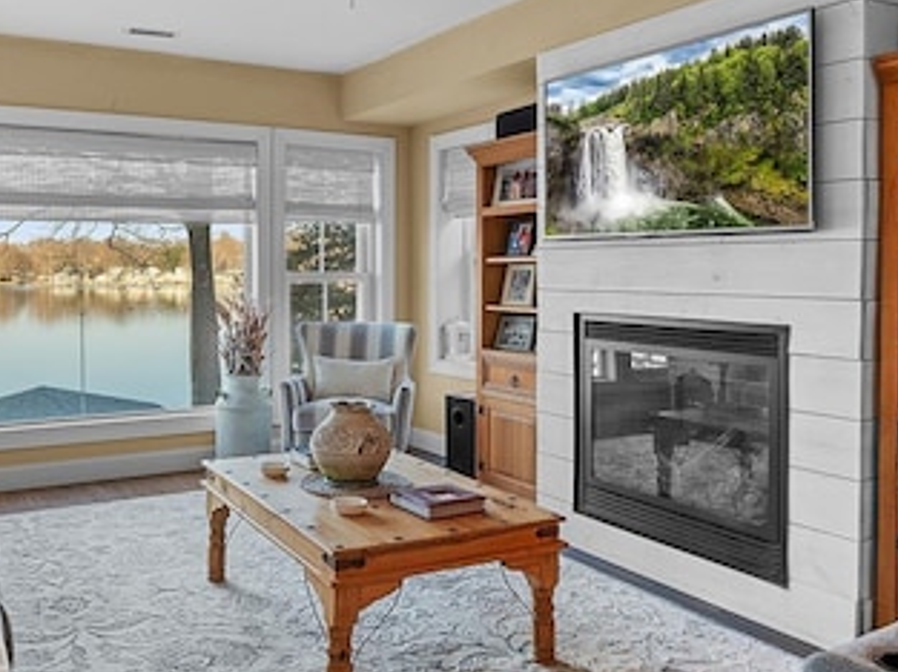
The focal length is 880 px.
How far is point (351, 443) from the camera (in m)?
3.13
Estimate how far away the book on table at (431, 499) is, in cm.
288.6
